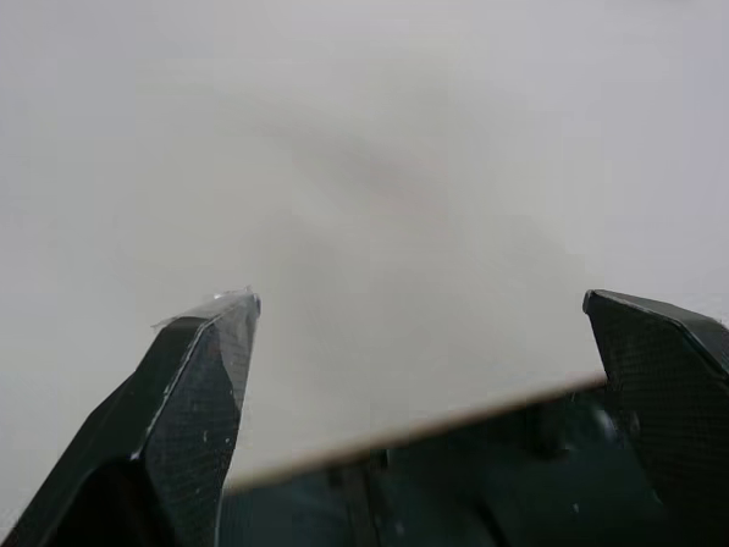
> What is the depth value of the spot at (137, 388)?
62 millimeters
> Which has the larger distance to the camera, the spot at (628, 318) or the spot at (184, 385)?
the spot at (628, 318)
> What's the camera's distance to the spot at (228, 349)?
82 millimeters
> How far into the scene is the spot at (696, 452), counting from the camera?
67 millimeters
> Depth reading at the spot at (227, 382)?
80 millimeters
> How far from the camera would you say the spot at (222, 359) is?
78 millimeters
